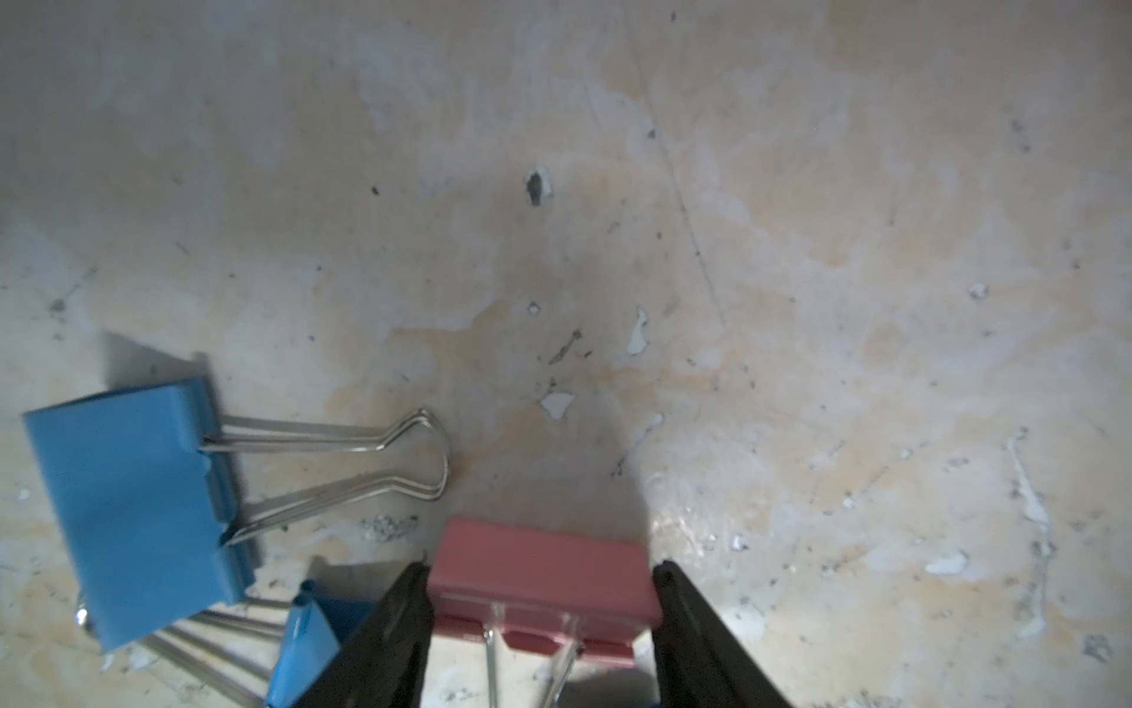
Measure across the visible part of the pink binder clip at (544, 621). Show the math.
Physical size ~ 4.4 cm
Edges: (433, 605), (638, 635)
Apparent size = sqrt((638 - 433)**2 + (635 - 605)**2) = 207 px
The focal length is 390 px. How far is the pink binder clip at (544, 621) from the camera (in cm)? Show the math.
Depth = focal length * physical size / apparent size = 390 * 4.4 / 207 = 8.3 cm
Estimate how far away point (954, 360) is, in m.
0.095
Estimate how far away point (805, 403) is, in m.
0.097
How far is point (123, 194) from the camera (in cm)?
8.9
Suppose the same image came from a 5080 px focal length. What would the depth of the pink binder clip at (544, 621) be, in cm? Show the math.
Depth = focal length * physical size / apparent size = 5080 * 4.4 / 207 = 108.0 cm
